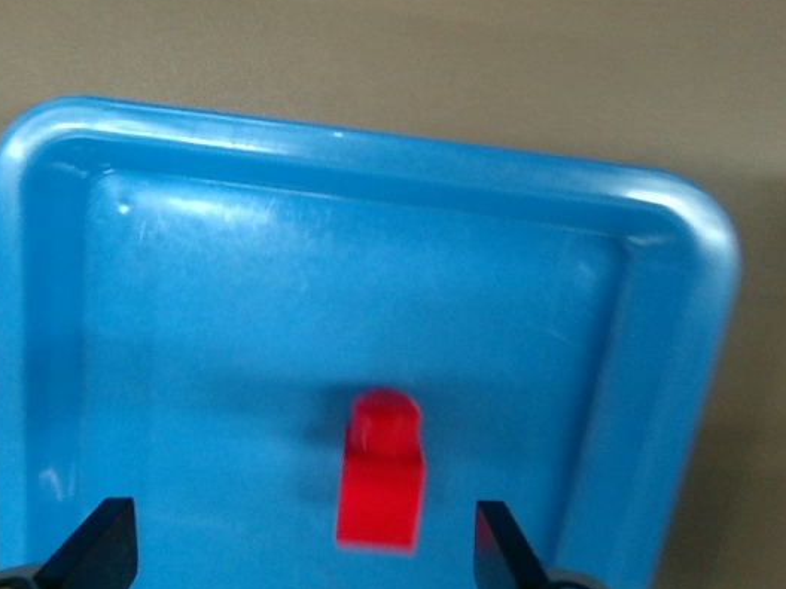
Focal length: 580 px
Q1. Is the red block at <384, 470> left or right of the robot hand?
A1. The answer is right.

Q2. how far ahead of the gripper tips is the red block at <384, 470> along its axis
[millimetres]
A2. Around 44 mm to go.

